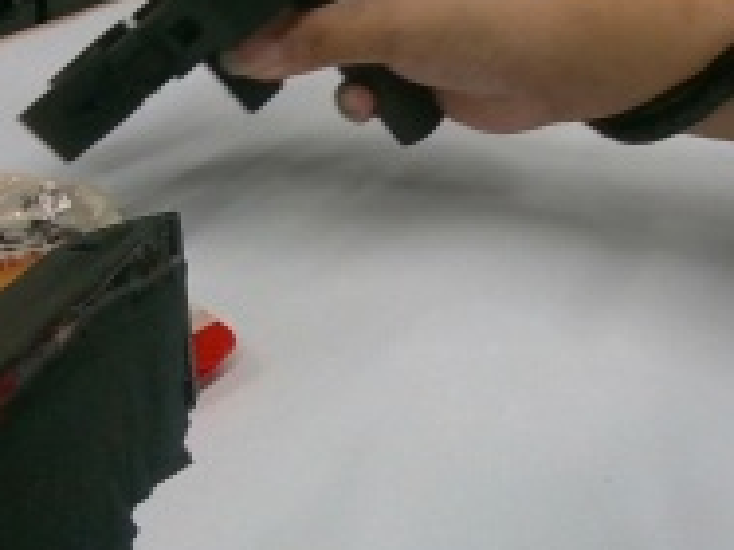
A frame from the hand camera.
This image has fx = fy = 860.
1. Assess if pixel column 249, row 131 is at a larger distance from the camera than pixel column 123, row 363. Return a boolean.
True
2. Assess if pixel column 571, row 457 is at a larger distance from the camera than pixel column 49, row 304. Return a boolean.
True
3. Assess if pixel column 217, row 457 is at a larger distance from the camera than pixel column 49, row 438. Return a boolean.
True
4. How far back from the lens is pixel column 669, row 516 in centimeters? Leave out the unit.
23.8
